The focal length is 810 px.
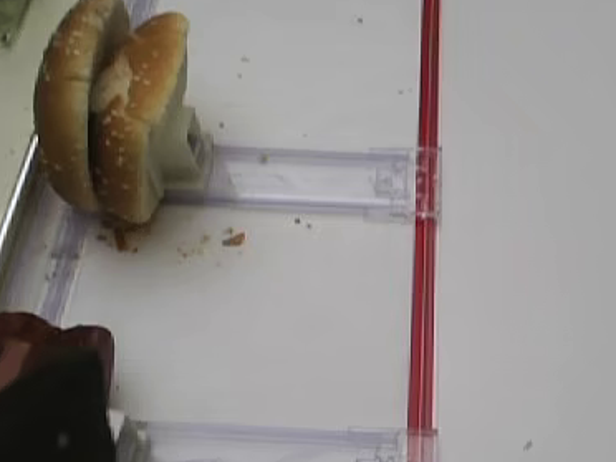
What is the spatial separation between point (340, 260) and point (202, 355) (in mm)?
74

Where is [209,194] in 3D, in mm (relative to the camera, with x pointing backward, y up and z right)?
(-401, 18, -48)

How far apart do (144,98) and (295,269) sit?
105mm

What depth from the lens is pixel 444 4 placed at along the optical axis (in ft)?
1.496

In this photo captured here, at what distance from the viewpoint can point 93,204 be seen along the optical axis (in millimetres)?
358

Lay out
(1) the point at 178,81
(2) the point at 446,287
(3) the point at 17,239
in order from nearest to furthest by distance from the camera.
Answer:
(1) the point at 178,81
(2) the point at 446,287
(3) the point at 17,239

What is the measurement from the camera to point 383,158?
0.405 metres

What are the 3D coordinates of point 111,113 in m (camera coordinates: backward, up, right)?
(-0.328, 0.047, -0.077)

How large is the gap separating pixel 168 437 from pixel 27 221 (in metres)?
0.129

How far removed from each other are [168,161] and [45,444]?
0.898 ft

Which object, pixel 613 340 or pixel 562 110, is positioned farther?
pixel 562 110

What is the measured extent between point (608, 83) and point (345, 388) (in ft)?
0.717

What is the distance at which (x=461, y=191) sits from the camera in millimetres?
393

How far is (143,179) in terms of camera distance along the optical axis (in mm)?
345

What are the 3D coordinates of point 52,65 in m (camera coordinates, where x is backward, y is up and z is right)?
(-0.325, 0.065, -0.099)

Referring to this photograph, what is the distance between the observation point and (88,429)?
0.116 metres

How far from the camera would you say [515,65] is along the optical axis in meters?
0.430

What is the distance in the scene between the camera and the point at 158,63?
0.330 metres

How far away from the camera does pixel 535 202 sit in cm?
38.7

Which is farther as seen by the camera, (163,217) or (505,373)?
(163,217)

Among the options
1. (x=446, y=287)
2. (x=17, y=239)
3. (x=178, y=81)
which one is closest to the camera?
(x=178, y=81)

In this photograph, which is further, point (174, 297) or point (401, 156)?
point (401, 156)

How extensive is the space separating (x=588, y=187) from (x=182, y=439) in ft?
0.726
